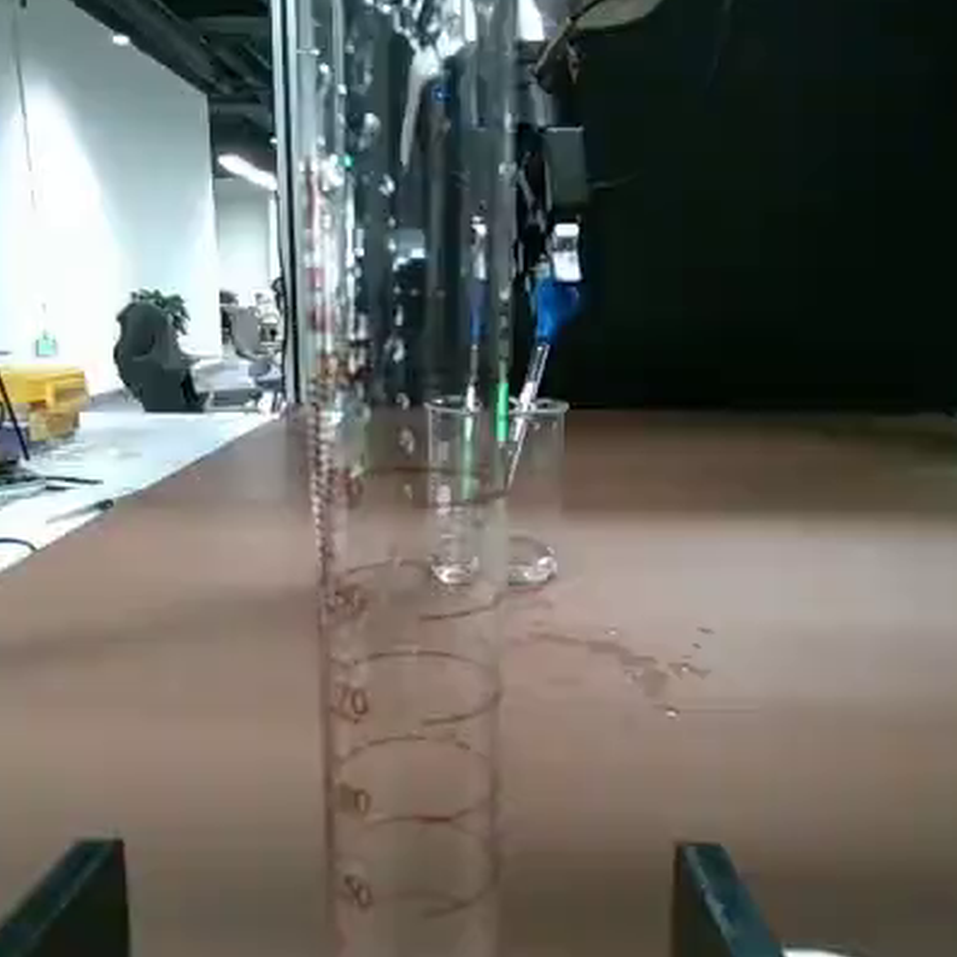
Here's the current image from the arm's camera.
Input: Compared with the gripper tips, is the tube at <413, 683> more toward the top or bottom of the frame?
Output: top
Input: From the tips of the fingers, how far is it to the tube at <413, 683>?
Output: 3.4cm
